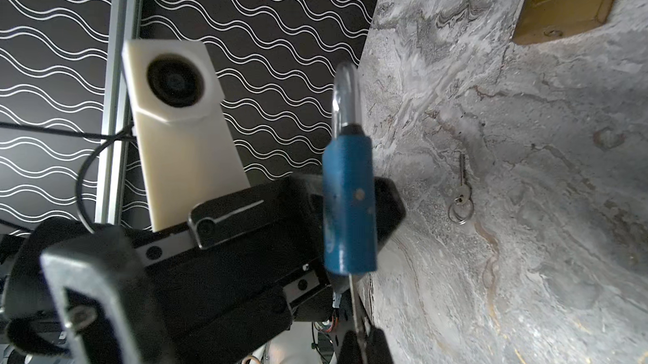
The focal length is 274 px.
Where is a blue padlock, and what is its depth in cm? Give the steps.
Pixel: (349, 205)
Opposite edges: (346, 63), (352, 275)
Apparent size = sqrt((352 - 346)^2 + (275 - 63)^2) = 212 px
Actual size: about 5.9 cm
Distance = focal length * actual size / apparent size = 274 * 5.9 / 212 = 7.6 cm
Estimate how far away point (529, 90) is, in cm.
19.5
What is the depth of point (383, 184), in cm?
9.8
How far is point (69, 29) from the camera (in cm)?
43.6
